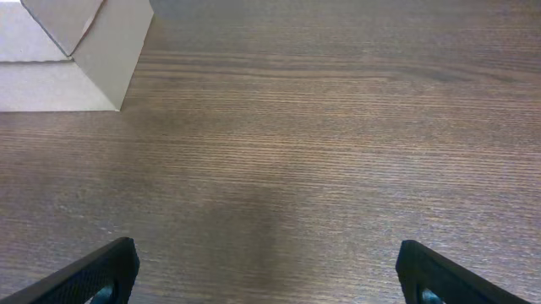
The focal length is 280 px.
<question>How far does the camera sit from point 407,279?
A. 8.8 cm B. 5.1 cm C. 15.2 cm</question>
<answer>A</answer>
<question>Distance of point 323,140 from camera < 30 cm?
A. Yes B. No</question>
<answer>A</answer>
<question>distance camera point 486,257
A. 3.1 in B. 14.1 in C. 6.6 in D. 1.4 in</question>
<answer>C</answer>
